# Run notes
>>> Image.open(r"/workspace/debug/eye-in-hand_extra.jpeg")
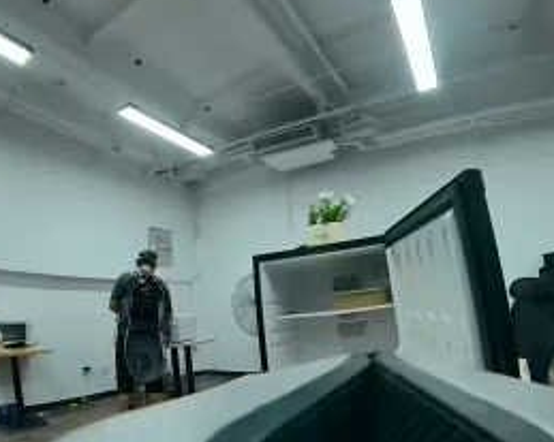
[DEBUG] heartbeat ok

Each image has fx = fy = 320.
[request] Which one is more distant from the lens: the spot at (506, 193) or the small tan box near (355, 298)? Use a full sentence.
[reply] In terms of distance to the camera, between the spot at (506, 193) and the small tan box near (355, 298) the larger belongs to the spot at (506, 193).
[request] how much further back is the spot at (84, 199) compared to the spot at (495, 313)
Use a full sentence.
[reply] The depth gap between the spot at (495, 313) and the farther spot at (84, 199) is 11.5 ft.
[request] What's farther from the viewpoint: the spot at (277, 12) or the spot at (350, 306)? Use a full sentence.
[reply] Checking the spot at (277, 12) against the spot at (350, 306), the farther from the camera turns out to be the spot at (277, 12).
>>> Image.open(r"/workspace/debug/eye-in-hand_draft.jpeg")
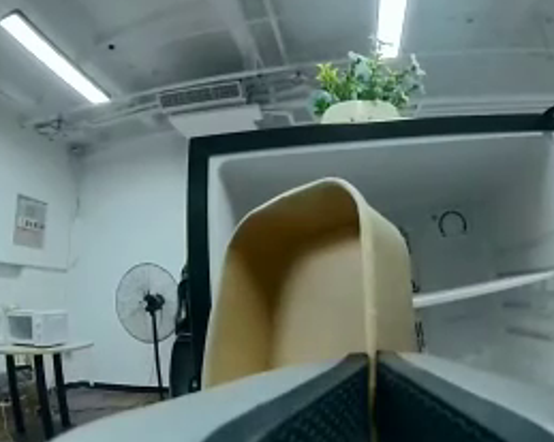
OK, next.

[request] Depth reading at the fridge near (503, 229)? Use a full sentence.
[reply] The range from the camera to the fridge near (503, 229) is 1.3 ft.
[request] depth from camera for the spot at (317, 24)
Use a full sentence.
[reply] The camera sees the spot at (317, 24) at a depth of 9.4 ft.
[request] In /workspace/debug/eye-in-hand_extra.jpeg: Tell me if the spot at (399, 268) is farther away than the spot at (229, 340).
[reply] No.
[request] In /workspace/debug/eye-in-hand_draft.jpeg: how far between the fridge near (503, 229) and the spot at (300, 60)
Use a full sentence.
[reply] distance from the fridge near (503, 229) to the spot at (300, 60) is roughly 11.5 ft
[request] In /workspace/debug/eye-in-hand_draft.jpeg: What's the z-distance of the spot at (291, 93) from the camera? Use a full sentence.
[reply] In camera coordinates, the spot at (291, 93) has a depth of 10.3 ft.
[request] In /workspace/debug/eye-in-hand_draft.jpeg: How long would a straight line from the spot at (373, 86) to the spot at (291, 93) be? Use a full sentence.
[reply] A string stretched from the spot at (373, 86) to the spot at (291, 93) would measure 9.7 ft.
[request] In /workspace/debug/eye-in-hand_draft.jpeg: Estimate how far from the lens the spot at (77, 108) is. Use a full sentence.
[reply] The camera is separated from the spot at (77, 108) by 11.0 ft.
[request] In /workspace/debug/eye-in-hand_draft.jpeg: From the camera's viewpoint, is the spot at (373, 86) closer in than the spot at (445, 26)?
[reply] Yes.
